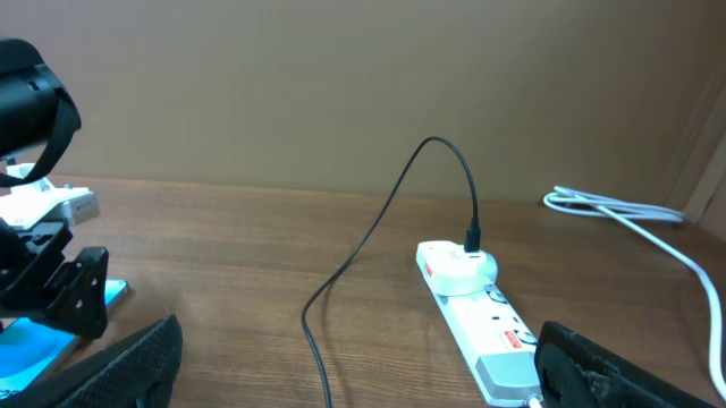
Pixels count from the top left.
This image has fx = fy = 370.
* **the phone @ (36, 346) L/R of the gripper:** left
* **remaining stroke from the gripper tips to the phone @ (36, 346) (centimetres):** 15
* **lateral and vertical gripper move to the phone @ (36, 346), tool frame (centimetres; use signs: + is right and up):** -26, -16
